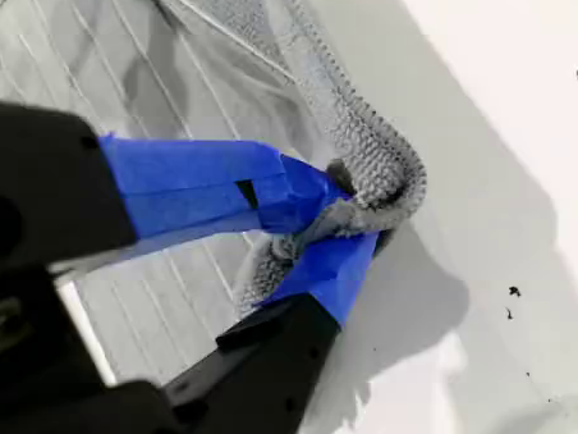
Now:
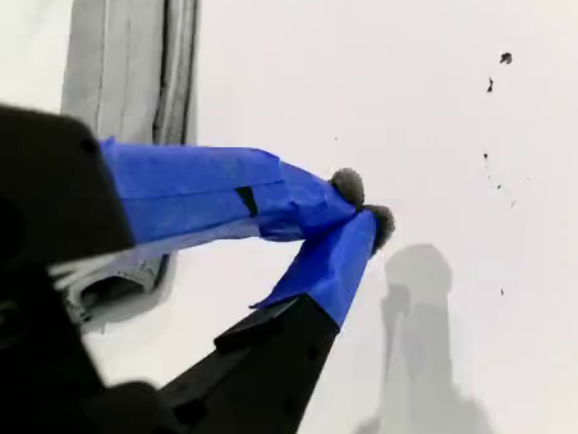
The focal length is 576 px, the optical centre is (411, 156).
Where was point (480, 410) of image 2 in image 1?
out of view
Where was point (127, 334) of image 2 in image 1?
out of view
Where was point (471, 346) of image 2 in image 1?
out of view
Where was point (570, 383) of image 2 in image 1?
out of view
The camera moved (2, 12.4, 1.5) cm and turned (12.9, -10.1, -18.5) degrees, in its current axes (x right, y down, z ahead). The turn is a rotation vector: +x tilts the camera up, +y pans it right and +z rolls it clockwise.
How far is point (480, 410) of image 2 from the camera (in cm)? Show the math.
Match in image 1: out of view, so can't triangulate
Depth by eye ≈ 13.0 cm
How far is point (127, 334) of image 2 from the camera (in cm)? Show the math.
Match in image 1: out of view, so can't triangulate
Depth by eye ≈ 22.4 cm
